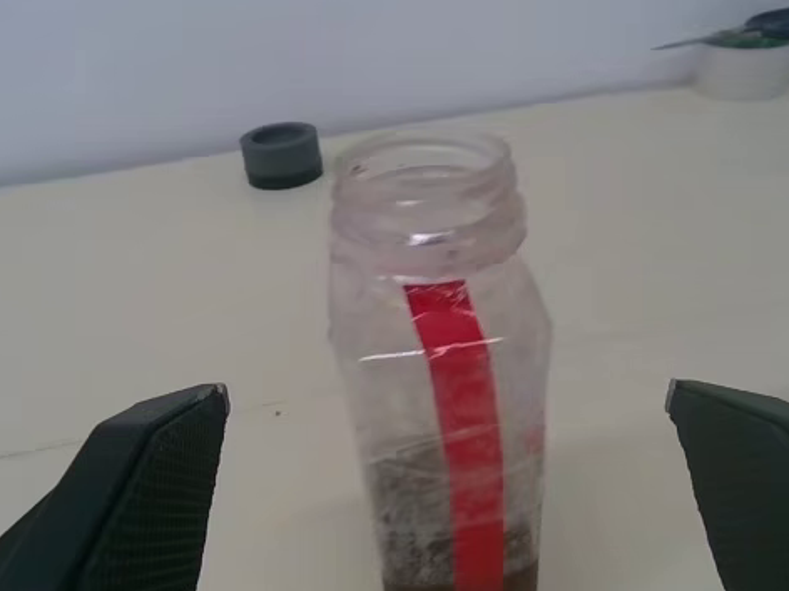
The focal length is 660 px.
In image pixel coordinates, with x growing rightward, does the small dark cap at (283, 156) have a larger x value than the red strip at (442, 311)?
no

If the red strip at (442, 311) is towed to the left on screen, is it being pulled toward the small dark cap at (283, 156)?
yes

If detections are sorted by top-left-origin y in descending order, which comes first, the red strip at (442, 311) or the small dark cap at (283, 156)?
the red strip

